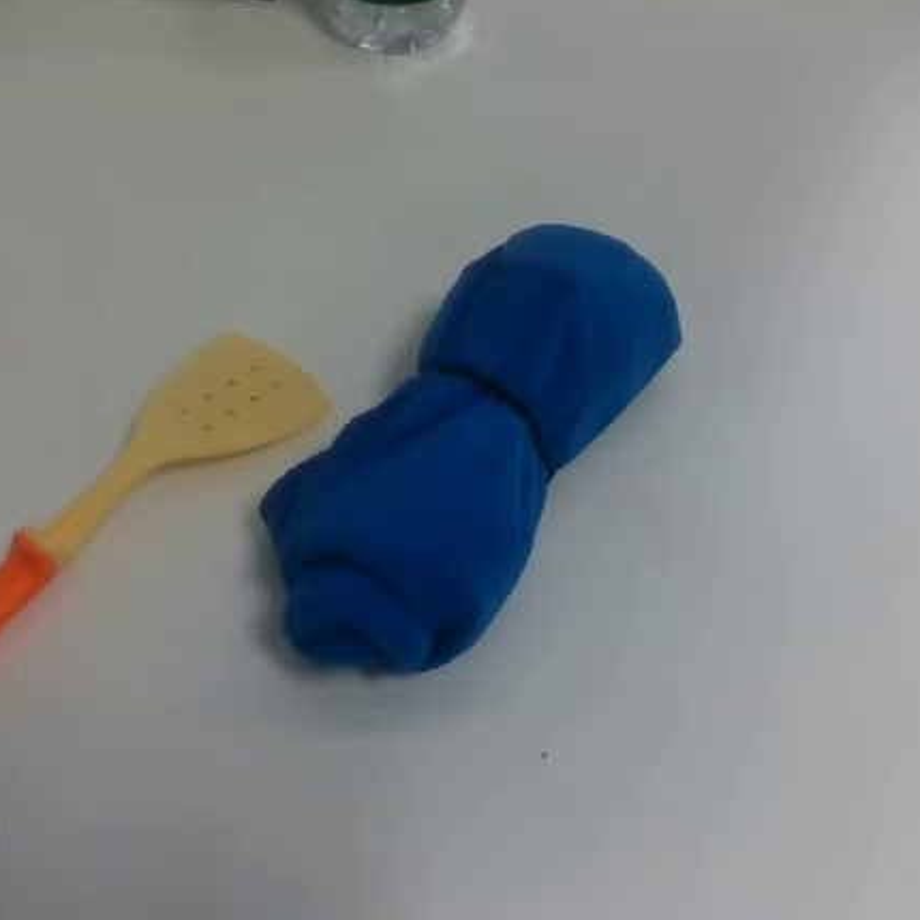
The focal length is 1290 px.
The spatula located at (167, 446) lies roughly 31.6 cm from the fingertips.
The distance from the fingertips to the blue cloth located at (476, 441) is 25.5 cm.
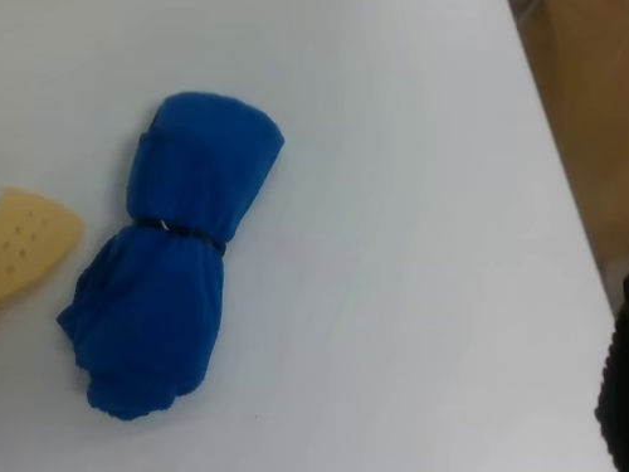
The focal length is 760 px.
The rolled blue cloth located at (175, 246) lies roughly 25.4 cm from the fingertips.
